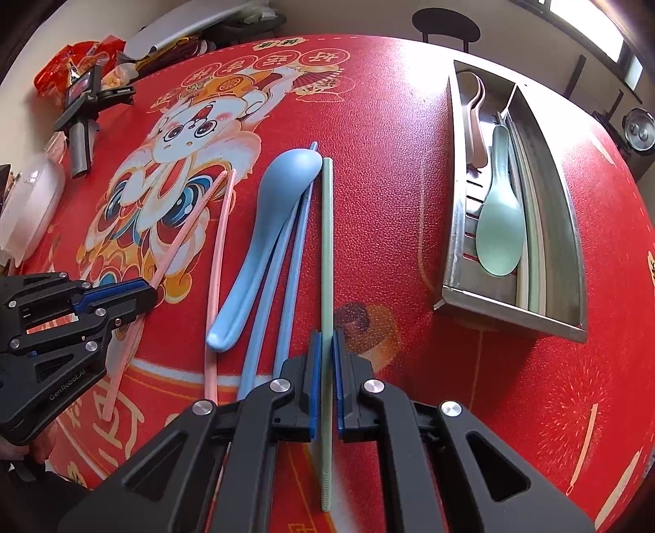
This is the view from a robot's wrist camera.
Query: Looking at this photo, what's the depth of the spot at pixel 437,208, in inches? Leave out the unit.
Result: 6.1
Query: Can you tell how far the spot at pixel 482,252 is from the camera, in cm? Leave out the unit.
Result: 13.7
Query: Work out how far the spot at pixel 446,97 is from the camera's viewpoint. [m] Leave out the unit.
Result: 0.207
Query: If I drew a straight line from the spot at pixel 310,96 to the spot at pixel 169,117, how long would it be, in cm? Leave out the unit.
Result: 20.0
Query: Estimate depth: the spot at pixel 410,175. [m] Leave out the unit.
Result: 0.167
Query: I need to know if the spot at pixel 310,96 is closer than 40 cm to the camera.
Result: Yes.
